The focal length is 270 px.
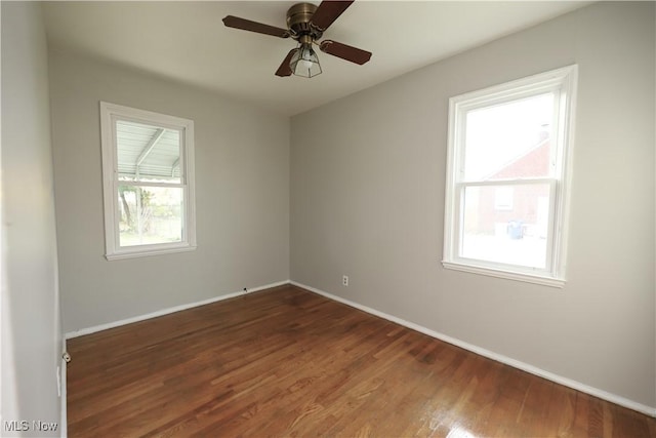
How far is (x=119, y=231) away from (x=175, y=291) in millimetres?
907

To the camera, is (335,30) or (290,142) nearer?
(335,30)

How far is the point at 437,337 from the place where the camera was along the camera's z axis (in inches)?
103

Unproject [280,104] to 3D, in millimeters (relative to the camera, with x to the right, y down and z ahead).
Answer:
(-641, -1544, 3631)

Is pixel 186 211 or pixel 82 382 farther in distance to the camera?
pixel 186 211

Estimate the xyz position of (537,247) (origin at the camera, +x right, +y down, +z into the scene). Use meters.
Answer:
(1.64, 0.22, 2.11)

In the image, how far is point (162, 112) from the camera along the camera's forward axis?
2979mm

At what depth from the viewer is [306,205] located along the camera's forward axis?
3994 millimetres

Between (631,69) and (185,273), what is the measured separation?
13.9 feet

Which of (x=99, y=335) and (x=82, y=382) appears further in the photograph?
(x=99, y=335)

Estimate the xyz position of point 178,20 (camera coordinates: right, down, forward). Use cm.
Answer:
(-109, -145, 197)

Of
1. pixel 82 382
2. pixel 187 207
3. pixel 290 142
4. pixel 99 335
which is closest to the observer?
pixel 82 382

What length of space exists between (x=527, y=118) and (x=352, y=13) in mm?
1576

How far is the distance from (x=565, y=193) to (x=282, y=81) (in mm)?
2750

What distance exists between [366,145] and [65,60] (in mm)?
2954

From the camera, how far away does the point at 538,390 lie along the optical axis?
1.91 meters

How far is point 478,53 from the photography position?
7.52ft

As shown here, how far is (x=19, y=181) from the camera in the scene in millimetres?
672

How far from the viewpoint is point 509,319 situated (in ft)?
7.20

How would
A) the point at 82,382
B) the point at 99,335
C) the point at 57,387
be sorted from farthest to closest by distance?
the point at 99,335 > the point at 82,382 > the point at 57,387

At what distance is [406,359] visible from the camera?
2273mm

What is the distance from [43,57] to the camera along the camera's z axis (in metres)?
1.81

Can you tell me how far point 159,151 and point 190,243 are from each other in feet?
3.66
